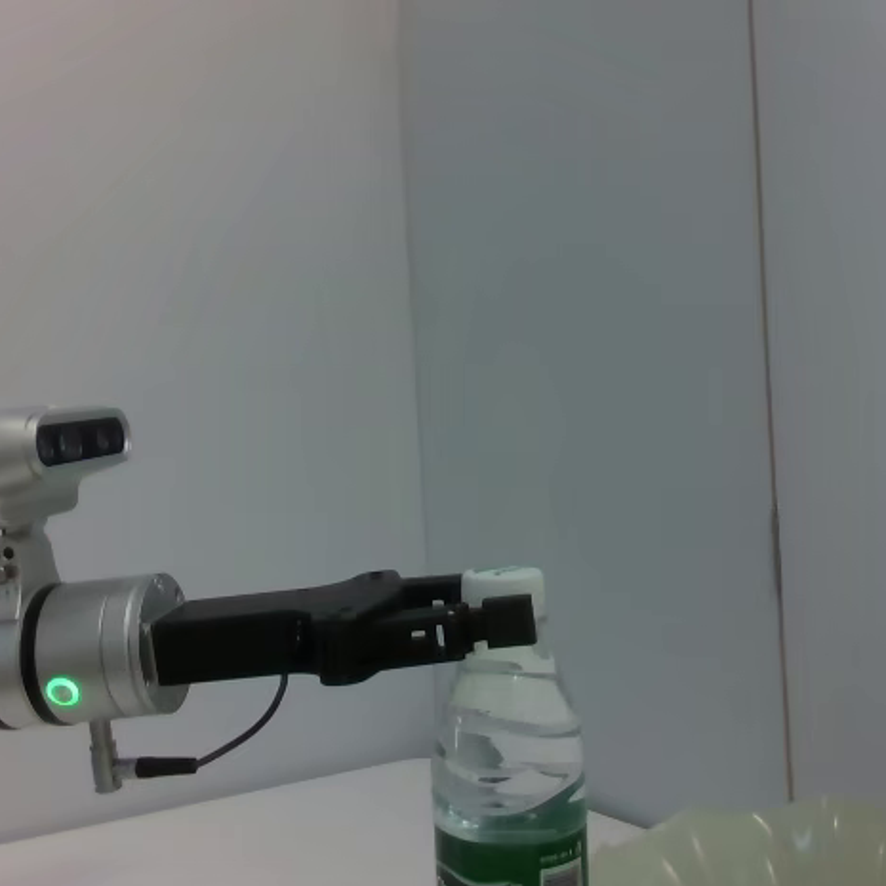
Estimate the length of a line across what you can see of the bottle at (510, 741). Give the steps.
Real size ≈ 5.3 cm
Endpoints: (439, 741), (580, 741)
Size in pixels = 580 − 439 = 141 px
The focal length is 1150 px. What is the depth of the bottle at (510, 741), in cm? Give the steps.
Distance from the camera = focal length × real size / size in pixels = 1150 × 5.3 / 141 = 43.2 cm
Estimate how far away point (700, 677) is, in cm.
70.3
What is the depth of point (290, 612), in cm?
44.8
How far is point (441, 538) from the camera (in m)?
0.955
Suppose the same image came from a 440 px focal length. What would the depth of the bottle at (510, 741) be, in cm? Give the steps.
Distance from the camera = focal length × real size / size in pixels = 440 × 5.3 / 141 = 16.5 cm
